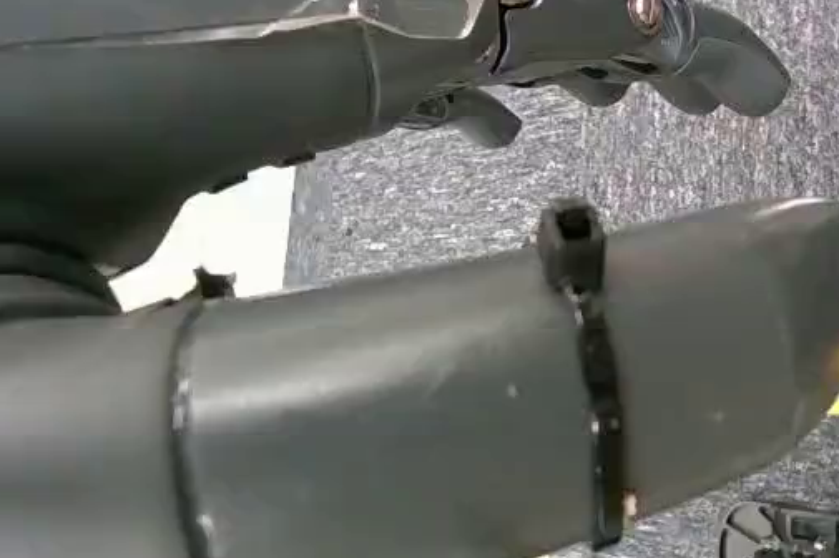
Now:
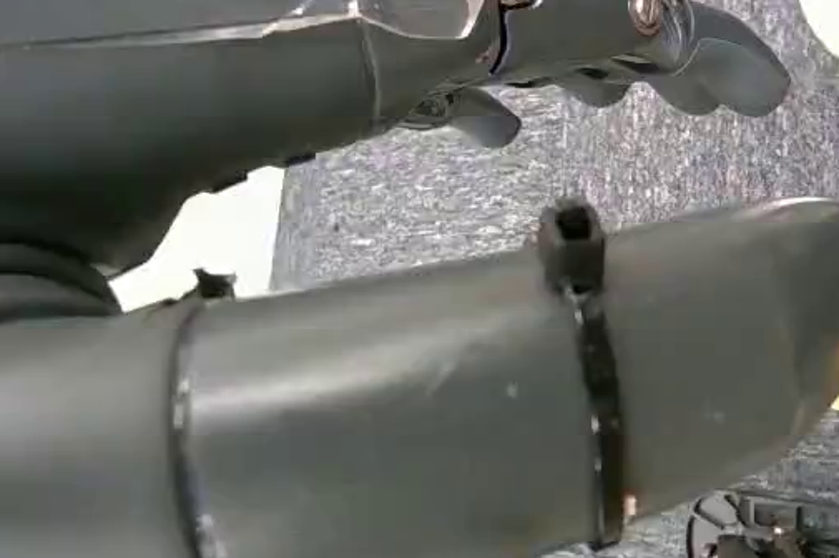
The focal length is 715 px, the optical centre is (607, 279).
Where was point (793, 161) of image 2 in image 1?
[824, 159]
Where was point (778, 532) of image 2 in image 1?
[818, 547]
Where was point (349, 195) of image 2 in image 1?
[362, 198]
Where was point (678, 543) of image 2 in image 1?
[710, 556]
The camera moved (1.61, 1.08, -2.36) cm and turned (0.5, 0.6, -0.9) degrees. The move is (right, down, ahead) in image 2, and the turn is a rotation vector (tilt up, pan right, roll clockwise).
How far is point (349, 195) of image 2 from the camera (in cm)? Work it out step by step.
Same point in image 1: (362, 198)
Lens distortion: small
With the camera's turn undone = (362, 198) rotated by (-0.5, -0.6, 0.9) degrees = (355, 200)
Parallax in x = 355 - 349 = 6 px, too small to triangulate
Estimated depth ≈ 102.9 cm
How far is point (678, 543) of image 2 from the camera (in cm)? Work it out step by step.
Same point in image 1: (710, 556)
Lens distortion: small
With the camera's turn undone = (710, 556) rotated by (-0.5, -0.6, 0.9) degrees = (698, 564)
Parallax in y = 564 - 543 = 21 px
Pixels from centre = 564 - 279 = 285 px
Depth = (focal length * move down - pixels from centre * move ahead) / parallax = (715 * 1.08 - 285 * (-2.36)) / 21 = (772.2 - (-672.6)) / 21 = 1444.8 / 21 = 68.8 cm
